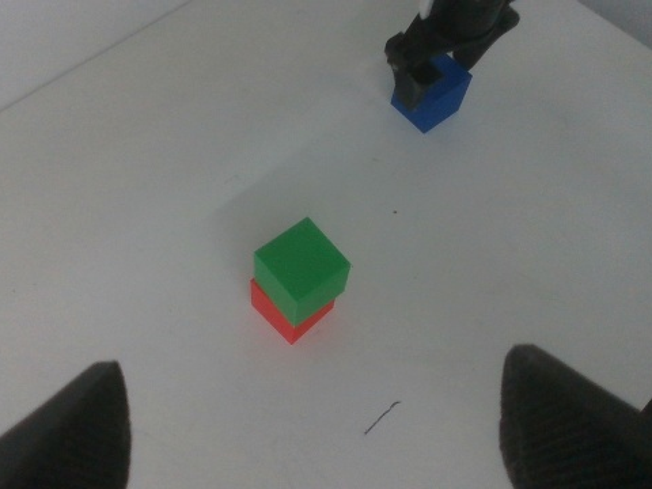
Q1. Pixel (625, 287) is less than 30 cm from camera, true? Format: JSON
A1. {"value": false}

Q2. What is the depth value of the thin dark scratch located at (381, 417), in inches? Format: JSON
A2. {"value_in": 19.3}

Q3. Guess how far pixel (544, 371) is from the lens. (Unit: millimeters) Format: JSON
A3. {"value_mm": 103}

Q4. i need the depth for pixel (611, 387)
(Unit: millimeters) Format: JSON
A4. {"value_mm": 513}

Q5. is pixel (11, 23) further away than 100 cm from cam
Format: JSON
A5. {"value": false}

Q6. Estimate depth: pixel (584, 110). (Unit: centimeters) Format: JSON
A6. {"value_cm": 66.0}

